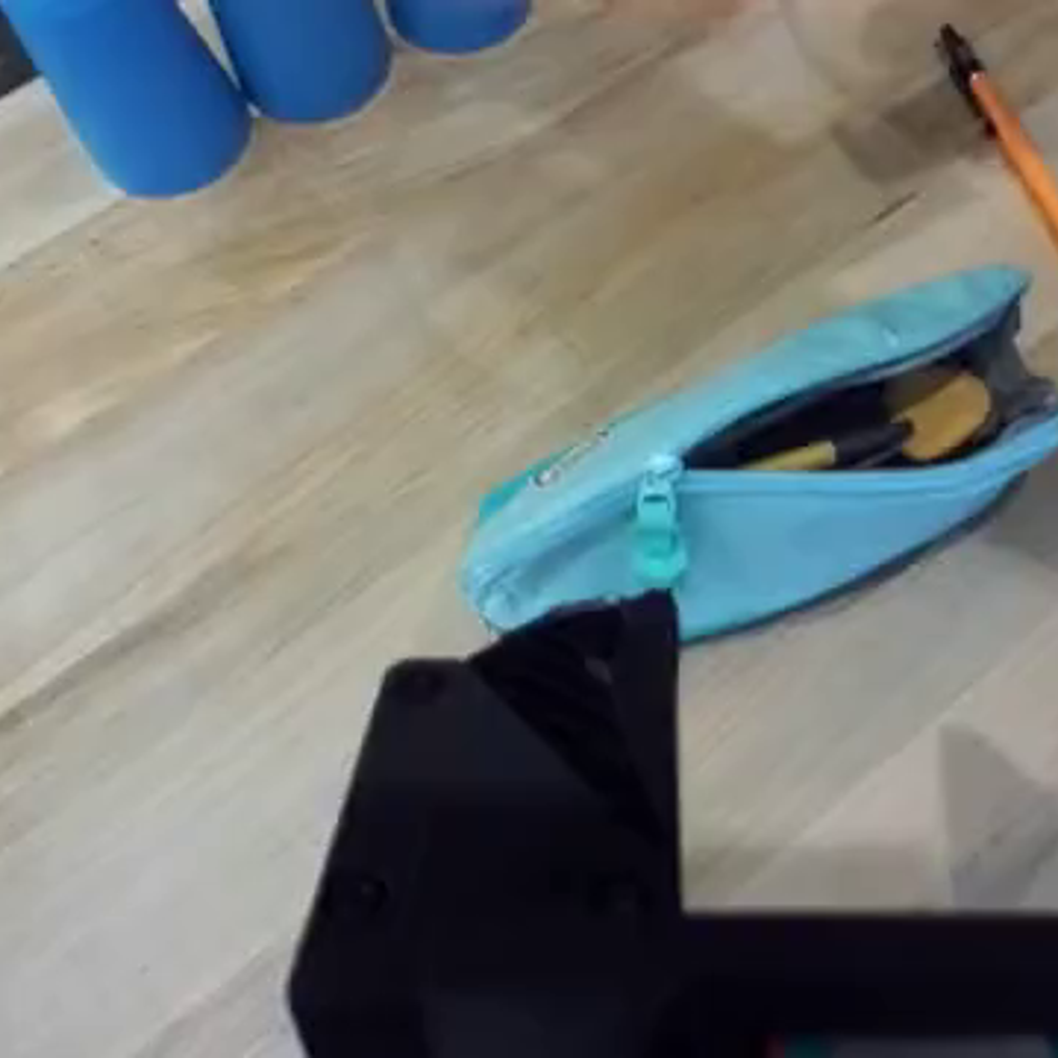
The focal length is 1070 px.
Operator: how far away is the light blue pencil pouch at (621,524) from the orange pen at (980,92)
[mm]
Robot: 299 millimeters
